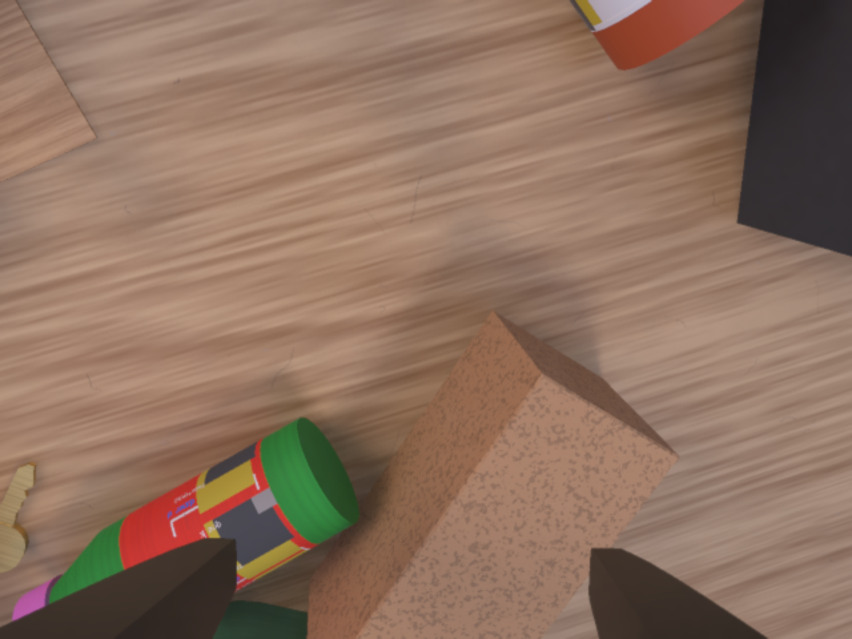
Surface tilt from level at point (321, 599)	90 deg
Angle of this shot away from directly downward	18 deg
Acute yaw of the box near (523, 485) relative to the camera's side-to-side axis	57 deg
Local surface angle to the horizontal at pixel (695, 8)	35 deg
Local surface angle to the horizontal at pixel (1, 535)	0 deg
